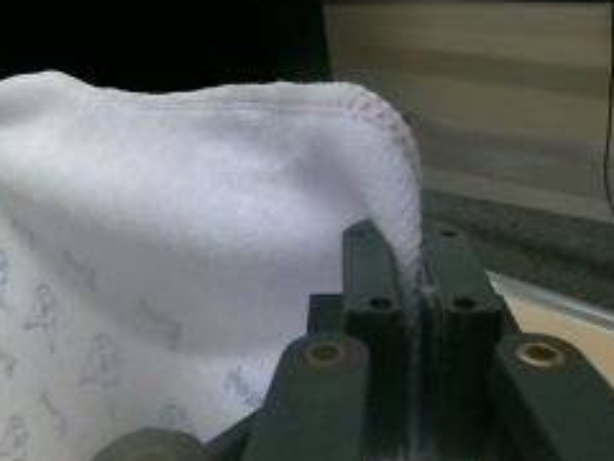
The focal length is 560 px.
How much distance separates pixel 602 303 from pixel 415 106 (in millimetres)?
783

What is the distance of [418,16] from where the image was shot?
1489 millimetres

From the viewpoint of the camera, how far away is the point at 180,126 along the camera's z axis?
0.581 ft

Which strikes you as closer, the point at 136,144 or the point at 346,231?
the point at 346,231

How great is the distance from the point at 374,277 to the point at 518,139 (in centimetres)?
156.0

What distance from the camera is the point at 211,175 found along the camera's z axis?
0.541 feet

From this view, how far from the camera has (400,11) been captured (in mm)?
1515

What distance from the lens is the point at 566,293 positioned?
128.7 centimetres

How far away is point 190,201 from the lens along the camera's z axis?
0.165 meters

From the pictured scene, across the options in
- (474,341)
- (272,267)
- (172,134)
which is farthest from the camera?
(172,134)

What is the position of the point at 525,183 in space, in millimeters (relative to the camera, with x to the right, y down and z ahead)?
(639, -138, 1580)

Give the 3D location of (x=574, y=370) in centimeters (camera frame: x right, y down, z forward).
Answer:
(3.2, 1.7, 6.4)

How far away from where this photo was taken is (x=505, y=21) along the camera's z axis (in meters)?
1.335

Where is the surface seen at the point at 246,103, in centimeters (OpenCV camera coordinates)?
(-1.7, -3.6, 15.9)

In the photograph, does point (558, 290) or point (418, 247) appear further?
point (558, 290)

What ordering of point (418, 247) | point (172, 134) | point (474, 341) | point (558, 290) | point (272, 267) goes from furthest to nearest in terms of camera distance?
1. point (558, 290)
2. point (172, 134)
3. point (272, 267)
4. point (418, 247)
5. point (474, 341)

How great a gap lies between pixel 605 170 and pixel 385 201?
4.909ft

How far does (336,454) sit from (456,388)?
3.0 centimetres

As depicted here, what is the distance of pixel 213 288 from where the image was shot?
0.162 m

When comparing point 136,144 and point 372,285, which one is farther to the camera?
point 136,144

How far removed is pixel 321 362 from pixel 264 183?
0.089m

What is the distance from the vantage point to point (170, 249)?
16.8cm

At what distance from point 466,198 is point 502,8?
1.912ft
